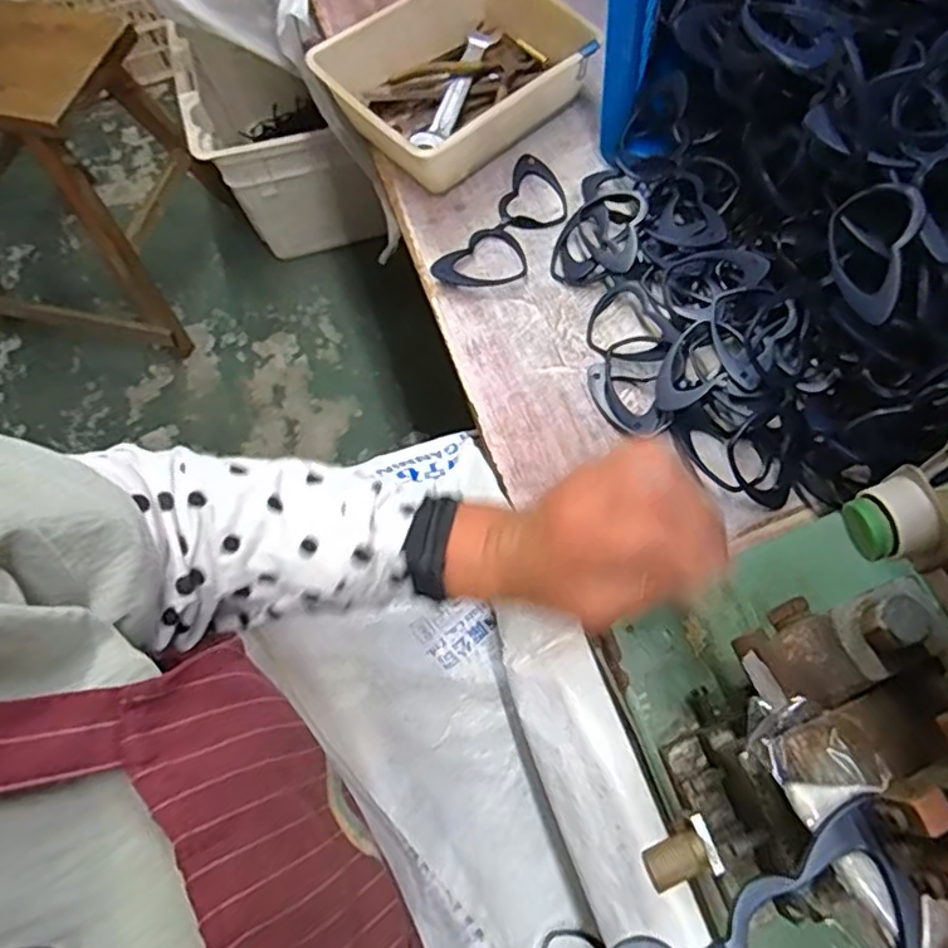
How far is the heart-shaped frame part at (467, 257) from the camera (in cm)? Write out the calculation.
Edge pixels: (432, 277), (523, 247)
Real size ≈ 7.5 cm
Size in pixels = sqrt((523 - 432)^2 + (277 - 247)^2) = 96 px
Focal length ≈ 700 px
Distance = focal length * real size / size in pixels = 700 * 7.5 / 96 = 54.7 cm
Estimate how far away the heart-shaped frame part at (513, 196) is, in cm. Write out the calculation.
Edge pixels: (530, 154), (530, 230)
Real size ≈ 6.4 cm
Size in pixels = 230 - 154 = 76 px
Distance = focal length * real size / size in pixels = 700 * 6.4 / 76 = 58.9 cm
